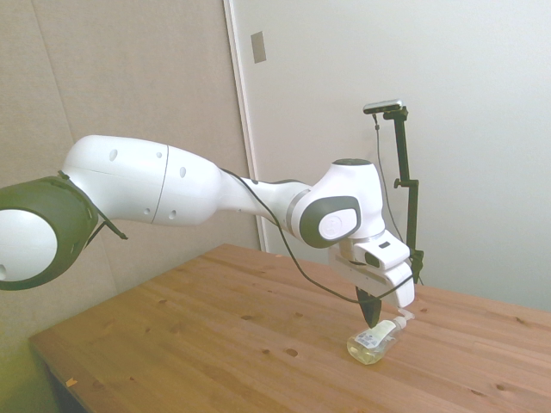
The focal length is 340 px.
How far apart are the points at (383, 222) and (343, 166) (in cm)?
13.0
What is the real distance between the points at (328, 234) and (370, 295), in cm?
20.0
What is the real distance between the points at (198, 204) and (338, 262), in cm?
36.8
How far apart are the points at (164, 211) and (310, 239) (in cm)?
22.7
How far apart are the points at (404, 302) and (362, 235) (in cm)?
13.0
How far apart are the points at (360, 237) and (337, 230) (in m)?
0.07
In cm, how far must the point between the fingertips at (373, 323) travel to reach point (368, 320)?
1.7
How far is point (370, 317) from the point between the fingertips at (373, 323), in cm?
3.0
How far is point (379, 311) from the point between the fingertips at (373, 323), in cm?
3.5
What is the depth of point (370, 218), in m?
0.57
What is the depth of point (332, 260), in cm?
71.1
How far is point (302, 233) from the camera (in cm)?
52.9
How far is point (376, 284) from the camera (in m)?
0.61
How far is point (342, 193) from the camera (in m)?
0.54
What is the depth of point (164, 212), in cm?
41.7
